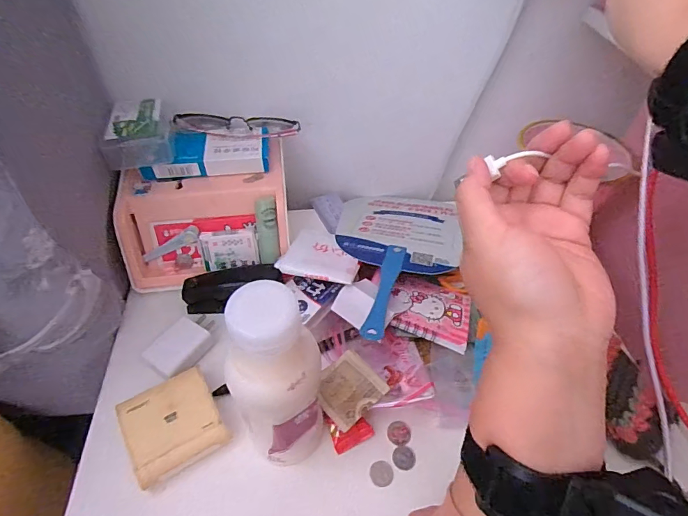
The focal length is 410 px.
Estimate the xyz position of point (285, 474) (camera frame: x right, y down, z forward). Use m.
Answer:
(-0.046, 0.170, 0.322)

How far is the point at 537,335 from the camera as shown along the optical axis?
0.20 m

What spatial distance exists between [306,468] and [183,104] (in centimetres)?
42.8

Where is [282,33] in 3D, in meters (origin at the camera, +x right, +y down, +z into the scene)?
(-0.075, -0.275, 0.504)

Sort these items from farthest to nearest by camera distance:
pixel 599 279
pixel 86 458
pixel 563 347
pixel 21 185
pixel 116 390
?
pixel 116 390 > pixel 86 458 > pixel 21 185 > pixel 599 279 > pixel 563 347

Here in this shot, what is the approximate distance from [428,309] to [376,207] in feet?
0.62

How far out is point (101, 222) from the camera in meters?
0.39

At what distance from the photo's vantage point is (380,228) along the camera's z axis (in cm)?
48.8

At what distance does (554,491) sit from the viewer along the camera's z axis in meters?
0.20

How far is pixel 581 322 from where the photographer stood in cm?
20.1

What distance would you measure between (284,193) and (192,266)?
13.3cm

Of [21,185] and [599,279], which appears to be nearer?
[599,279]

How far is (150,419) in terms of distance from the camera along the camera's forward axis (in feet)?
1.07

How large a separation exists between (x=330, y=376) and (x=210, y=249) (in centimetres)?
18.6

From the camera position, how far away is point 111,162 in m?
0.42

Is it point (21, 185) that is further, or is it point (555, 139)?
point (21, 185)

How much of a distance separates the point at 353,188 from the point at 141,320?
30.9 centimetres

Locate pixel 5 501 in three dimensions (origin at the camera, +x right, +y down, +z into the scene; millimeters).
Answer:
(-343, 247, 420)

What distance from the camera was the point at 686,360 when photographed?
1.297 feet

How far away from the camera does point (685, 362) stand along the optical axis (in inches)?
15.57

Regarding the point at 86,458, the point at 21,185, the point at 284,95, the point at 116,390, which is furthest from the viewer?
the point at 284,95

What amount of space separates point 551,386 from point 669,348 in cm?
30.6

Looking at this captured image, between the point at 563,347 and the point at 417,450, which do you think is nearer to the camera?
the point at 563,347
